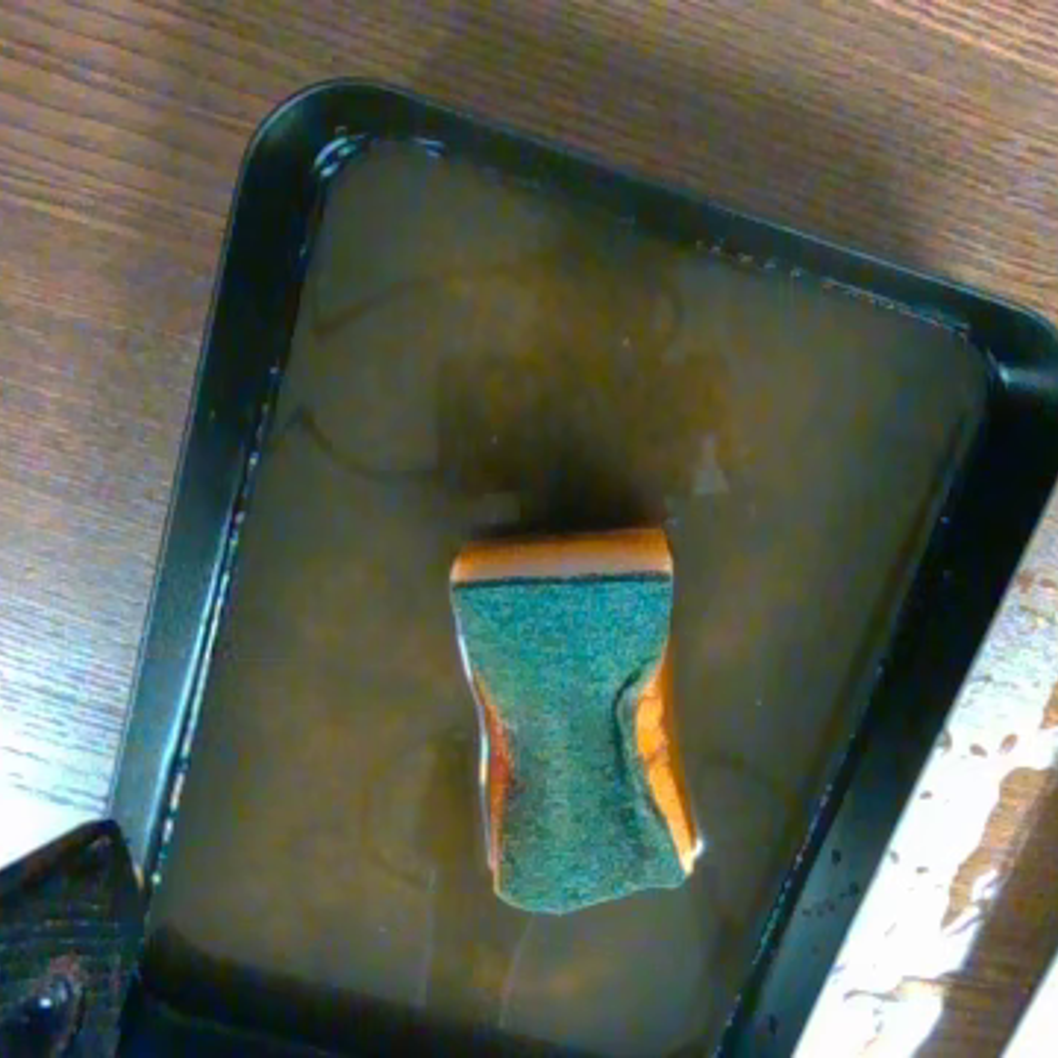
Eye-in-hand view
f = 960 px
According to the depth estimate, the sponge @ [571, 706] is 23.7 centimetres from the camera.
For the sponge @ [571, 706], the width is 4.9 centimetres.
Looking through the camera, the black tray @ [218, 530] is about 24.7 centimetres away.
